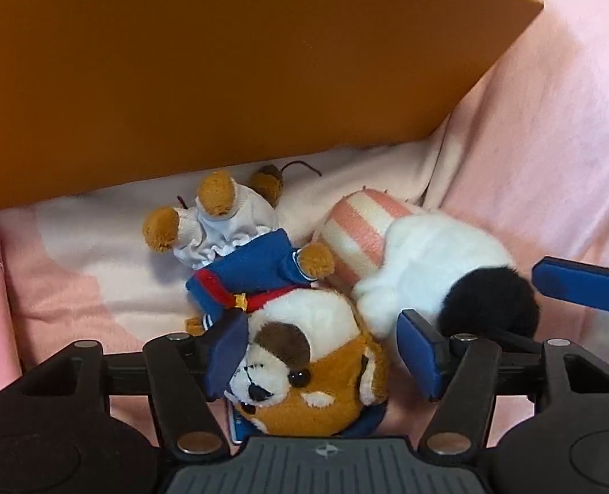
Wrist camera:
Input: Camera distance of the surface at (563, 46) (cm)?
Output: It's about 17.9 centimetres away.
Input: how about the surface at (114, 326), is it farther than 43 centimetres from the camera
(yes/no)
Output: No.
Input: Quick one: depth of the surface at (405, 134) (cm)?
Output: 22.8 centimetres or so.
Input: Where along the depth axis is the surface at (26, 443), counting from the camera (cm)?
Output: Close to 5.5 centimetres.
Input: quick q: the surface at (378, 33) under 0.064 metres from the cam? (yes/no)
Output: No.
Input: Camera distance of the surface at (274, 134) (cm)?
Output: I'd estimate 18.5 centimetres.
